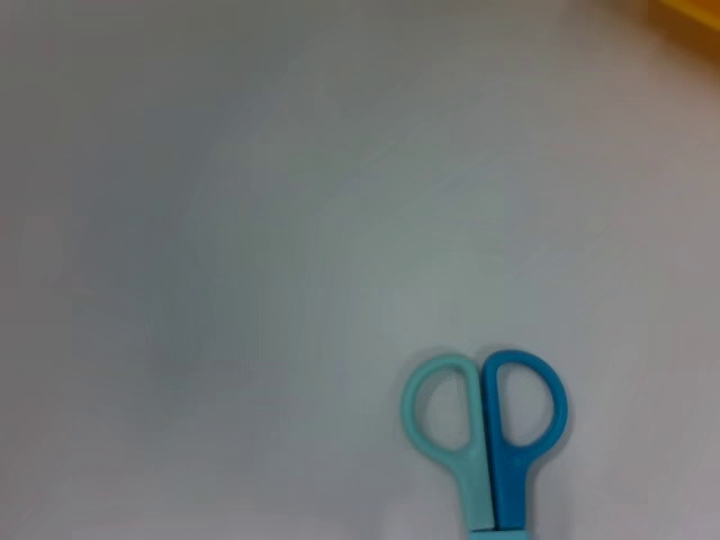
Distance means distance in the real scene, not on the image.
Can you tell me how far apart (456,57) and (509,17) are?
2.5cm

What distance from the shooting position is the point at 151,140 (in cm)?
24.1

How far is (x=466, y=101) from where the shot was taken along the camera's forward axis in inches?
9.53

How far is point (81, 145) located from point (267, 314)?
9.0 cm

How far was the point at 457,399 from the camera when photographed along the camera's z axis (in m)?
0.222

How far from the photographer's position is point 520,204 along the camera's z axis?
234 millimetres

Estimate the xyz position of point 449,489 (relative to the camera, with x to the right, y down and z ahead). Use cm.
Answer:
(2.6, 6.9, 21.5)

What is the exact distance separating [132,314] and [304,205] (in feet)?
0.223

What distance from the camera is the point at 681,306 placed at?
8.90 inches

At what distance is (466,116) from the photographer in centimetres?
24.1

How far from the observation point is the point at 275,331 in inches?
8.92

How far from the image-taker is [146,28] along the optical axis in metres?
0.250

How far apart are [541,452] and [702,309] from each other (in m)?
0.072

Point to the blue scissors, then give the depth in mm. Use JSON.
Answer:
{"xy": [485, 433], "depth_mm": 218}

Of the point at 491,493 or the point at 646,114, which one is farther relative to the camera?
the point at 646,114

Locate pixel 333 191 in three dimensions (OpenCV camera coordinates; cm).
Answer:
(-1.2, -2.8, 23.6)

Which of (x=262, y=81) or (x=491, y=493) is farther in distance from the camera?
(x=262, y=81)
